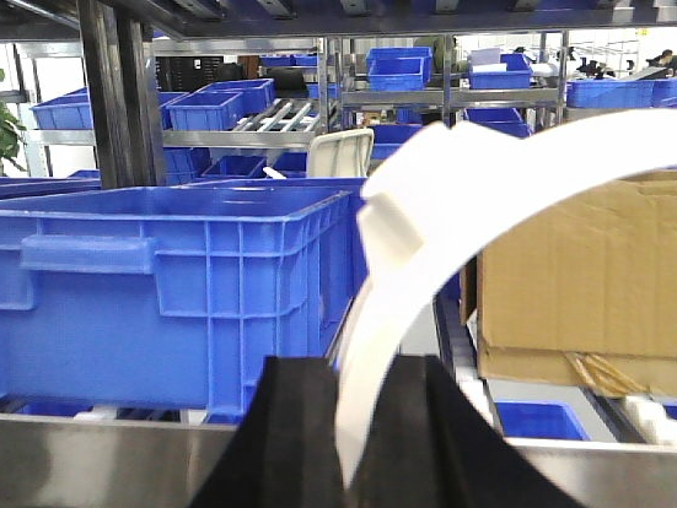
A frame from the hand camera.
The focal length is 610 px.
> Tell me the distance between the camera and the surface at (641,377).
It's roughly 55.6 cm from the lens.
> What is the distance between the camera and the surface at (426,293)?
Its depth is about 9.9 cm.
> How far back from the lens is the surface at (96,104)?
Roughly 102.4 cm.
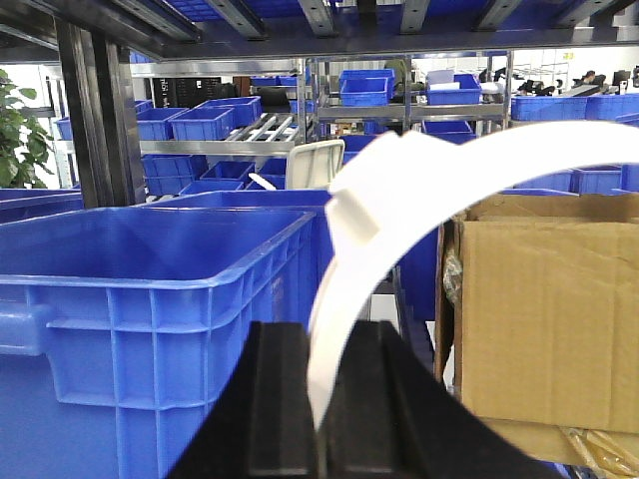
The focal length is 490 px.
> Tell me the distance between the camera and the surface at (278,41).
It's roughly 100.5 cm from the lens.
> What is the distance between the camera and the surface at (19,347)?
Its depth is about 29.1 cm.
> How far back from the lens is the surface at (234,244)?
Roughly 70.6 cm.
